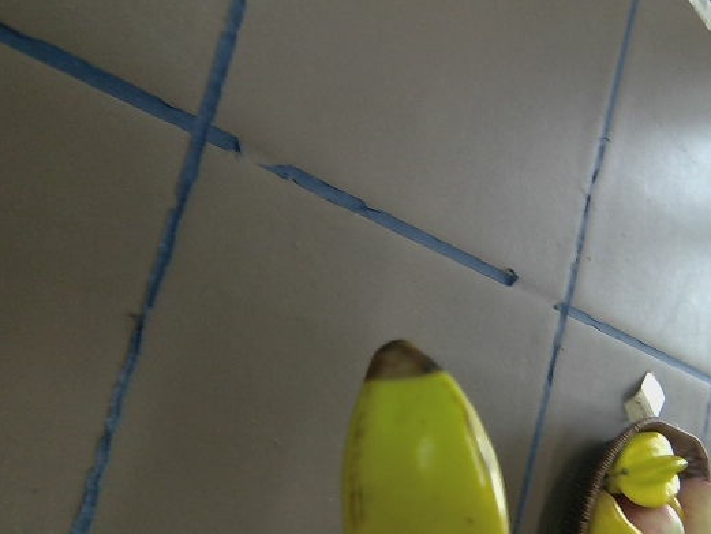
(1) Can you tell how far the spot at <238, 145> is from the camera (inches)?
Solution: approximately 14.8 in
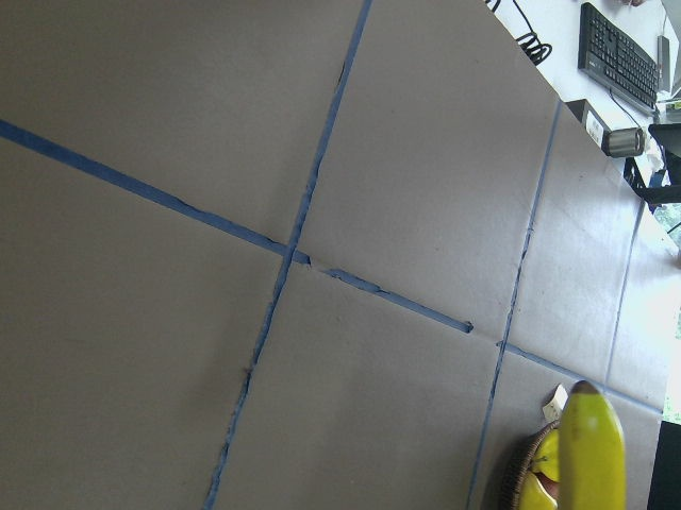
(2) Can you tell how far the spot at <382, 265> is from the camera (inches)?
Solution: approximately 20.7 in
